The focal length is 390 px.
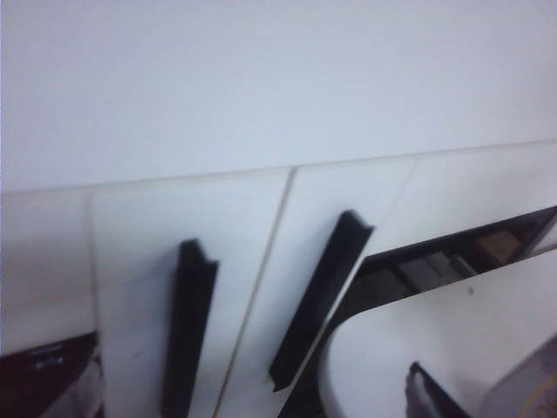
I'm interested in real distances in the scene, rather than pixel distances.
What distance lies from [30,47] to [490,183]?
0.225m

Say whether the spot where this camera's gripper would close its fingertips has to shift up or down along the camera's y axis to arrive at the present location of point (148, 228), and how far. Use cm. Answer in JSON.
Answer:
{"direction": "up", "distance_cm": 3.2}

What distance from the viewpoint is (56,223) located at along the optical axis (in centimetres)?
10.8

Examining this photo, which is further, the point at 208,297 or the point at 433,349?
the point at 433,349

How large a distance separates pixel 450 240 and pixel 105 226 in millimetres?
215

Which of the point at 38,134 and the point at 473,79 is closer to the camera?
the point at 38,134

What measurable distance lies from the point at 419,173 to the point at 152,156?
12.3 centimetres

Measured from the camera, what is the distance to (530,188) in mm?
263

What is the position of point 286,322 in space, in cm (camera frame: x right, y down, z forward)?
(0.1, 6.2, 21.9)

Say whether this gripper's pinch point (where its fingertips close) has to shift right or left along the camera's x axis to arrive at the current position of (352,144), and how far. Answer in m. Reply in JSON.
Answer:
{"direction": "right", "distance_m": 0.034}

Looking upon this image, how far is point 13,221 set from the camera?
10.2cm

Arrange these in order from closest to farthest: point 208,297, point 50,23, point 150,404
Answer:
point 50,23 → point 208,297 → point 150,404

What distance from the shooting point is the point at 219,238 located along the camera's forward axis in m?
0.145

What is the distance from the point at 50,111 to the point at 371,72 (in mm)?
91

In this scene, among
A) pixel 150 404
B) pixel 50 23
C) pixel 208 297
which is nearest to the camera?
pixel 50 23

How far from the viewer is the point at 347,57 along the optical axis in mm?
119

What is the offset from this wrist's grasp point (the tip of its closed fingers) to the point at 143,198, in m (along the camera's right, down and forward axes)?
(-0.033, -0.041, 0.022)

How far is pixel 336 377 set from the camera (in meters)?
0.208

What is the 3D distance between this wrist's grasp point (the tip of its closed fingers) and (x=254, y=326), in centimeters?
11.3

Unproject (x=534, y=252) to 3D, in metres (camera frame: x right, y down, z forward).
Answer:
(0.233, 0.040, 0.371)

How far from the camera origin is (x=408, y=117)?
0.152 m

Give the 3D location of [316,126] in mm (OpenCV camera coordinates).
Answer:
(10, -28, 131)

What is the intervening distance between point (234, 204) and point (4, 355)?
0.091 meters

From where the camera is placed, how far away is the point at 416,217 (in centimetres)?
21.2

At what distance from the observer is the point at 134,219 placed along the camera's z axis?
120 millimetres

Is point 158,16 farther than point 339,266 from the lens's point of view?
No

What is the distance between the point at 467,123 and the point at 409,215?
0.179 ft
